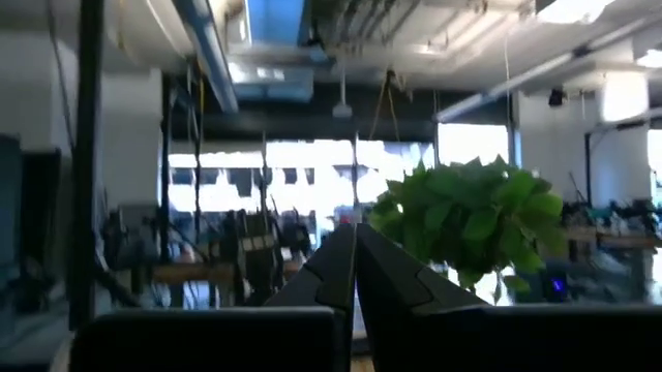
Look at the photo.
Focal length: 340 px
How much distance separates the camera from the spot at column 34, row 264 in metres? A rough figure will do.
roughly 2.3 m

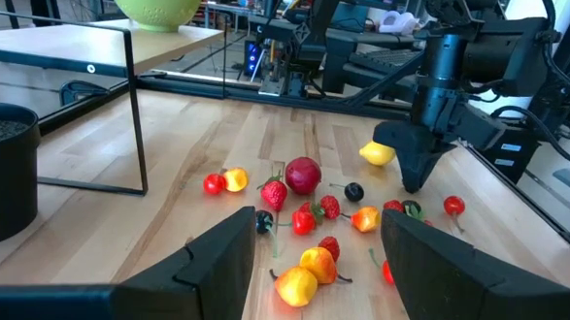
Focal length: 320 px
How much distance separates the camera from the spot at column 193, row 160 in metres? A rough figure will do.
roughly 0.5 m

